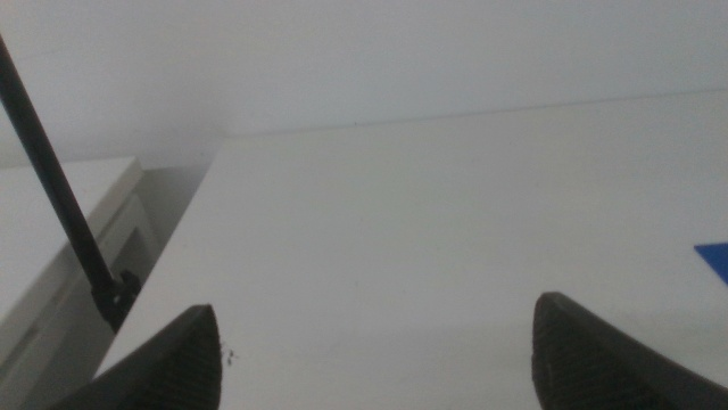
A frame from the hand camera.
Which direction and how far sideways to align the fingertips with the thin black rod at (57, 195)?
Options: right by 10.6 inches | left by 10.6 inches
left by 10.6 inches
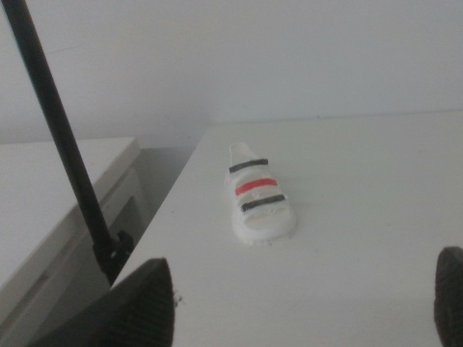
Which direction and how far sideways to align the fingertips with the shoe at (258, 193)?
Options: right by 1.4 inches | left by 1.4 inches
left by 1.4 inches
